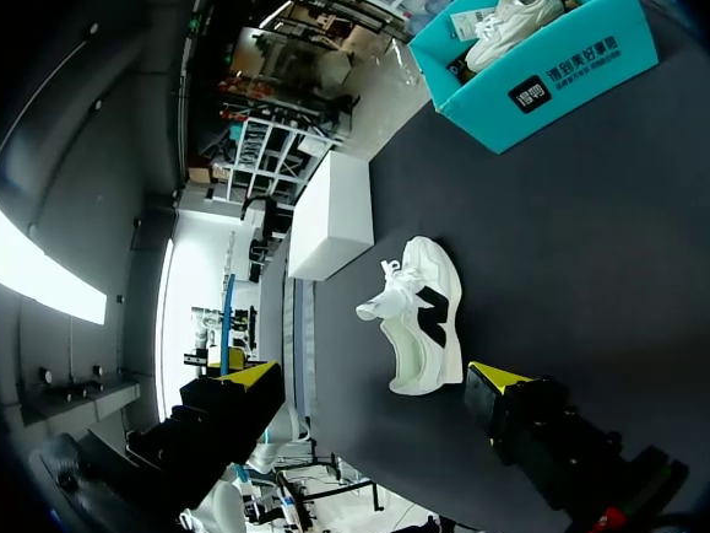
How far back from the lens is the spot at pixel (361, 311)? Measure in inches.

It's 16.0 inches away.

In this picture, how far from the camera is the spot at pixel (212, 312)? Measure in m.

Roughly 1.584 metres.

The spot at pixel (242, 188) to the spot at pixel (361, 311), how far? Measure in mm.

roughly 4931 millimetres

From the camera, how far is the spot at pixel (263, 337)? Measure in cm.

Looks like 226.0 centimetres.

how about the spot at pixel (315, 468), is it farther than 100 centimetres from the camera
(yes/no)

yes

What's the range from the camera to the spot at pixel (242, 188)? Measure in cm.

It's 451.7 centimetres away.

